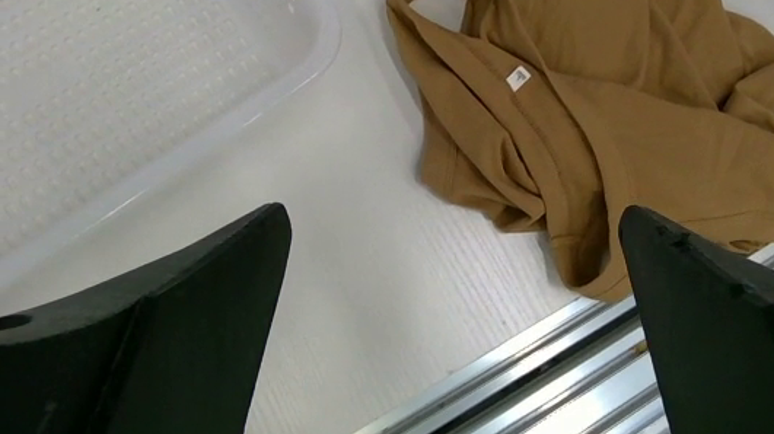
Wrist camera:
Operator: Determine if the end effector, advanced 37 centimetres along its pointing direction, would still be short of the white basket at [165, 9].
Robot: No.
Operator: Left/right offset of the white basket with respect to the end effector in cm?
Robot: Left 21.4 centimetres.
